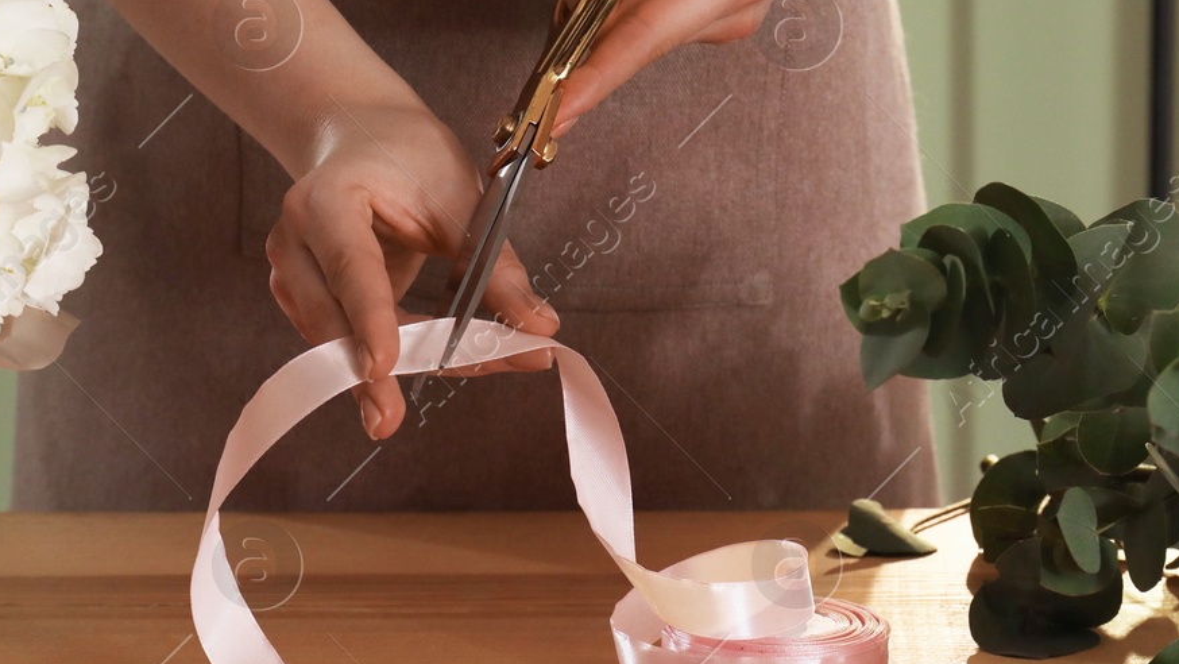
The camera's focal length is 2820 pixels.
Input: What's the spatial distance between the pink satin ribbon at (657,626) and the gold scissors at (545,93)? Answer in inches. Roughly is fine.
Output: As the crow flies, the pink satin ribbon at (657,626) to the gold scissors at (545,93) is 8 in.
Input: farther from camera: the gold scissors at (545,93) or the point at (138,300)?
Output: Of the gold scissors at (545,93) and the point at (138,300), the more distant from the viewpoint is the point at (138,300).
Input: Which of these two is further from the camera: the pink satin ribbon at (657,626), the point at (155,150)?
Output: Between the point at (155,150) and the pink satin ribbon at (657,626), the one that lies farther from the camera is the point at (155,150).
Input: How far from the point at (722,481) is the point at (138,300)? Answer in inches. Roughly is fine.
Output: The segment joining the point at (138,300) and the point at (722,481) has a length of 12 in.
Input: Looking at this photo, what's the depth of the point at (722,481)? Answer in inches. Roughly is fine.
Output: Along the camera's viewing axis, the point at (722,481) is 53 in out.
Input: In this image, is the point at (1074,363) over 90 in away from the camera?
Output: No
